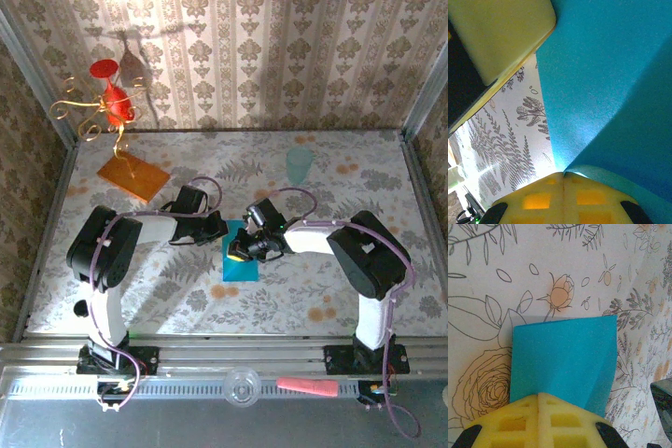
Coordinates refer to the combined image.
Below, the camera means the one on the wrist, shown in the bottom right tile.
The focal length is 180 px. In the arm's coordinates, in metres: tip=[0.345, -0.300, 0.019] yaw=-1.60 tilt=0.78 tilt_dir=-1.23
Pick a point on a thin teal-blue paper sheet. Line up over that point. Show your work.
Thin teal-blue paper sheet: at (561, 359)
Going straight down, the gripper lands at: (535, 401)
Error right in the picture ≈ 0.016 m
Error up in the picture ≈ 0.019 m
Picture right, in the arm's axes = (cos(yaw), sin(yaw)) = (cos(-1.60), sin(-1.60)) = (-0.029, -1.000)
Picture up, in the arm's axes = (-sin(yaw), cos(yaw)) = (1.000, -0.029)
Move = error right * picture right + error up * picture up = 0.016 * (-0.029, -1.000) + 0.019 * (1.000, -0.029) = (0.019, -0.017) m
Goal = tip + move = (0.345, -0.300) + (0.019, -0.017) = (0.364, -0.317) m
Distance to move = sqrt(0.019^2 + (-0.017)^2) = 0.025 m
Lined up before moving (within 0.02 m)? 0.025 >= 0.02, so no
